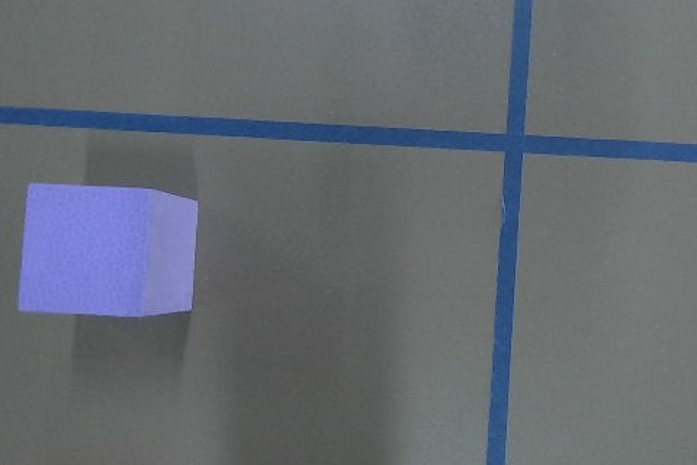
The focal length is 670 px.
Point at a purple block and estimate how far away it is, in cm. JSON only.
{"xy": [103, 250], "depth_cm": 31.5}
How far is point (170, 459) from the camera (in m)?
0.37
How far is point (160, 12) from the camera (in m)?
0.38
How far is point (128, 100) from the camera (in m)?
0.38
